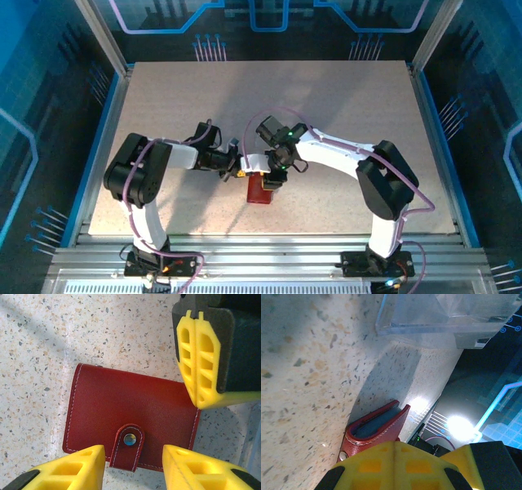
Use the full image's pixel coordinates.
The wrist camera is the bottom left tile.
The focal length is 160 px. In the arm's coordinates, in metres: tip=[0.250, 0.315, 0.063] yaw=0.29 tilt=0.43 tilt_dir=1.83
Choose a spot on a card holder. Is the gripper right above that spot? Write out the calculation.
Card holder: pixel (122, 404)
Spot straight below the gripper: (132, 438)
Gap right in the image ~ -0.008 m
Gap up in the image ~ 0.025 m
Image right, in the arm's axes = (cos(yaw), sin(yaw)) = (cos(0.29), sin(0.29)) = (0.958, 0.286)
Image up, in the arm's axes = (-sin(yaw), cos(yaw)) = (-0.286, 0.958)
Move = gap right * image right + gap up * image up = -0.008 * (0.958, 0.286) + 0.025 * (-0.286, 0.958) = (-0.015, 0.022) m
New position = tip + move = (0.250, 0.315) + (-0.015, 0.022) = (0.235, 0.337) m
Distance to move = sqrt((-0.015)**2 + 0.022**2) = 0.027 m
Lined up (within 0.02 m)? 0.027 >= 0.02, so no
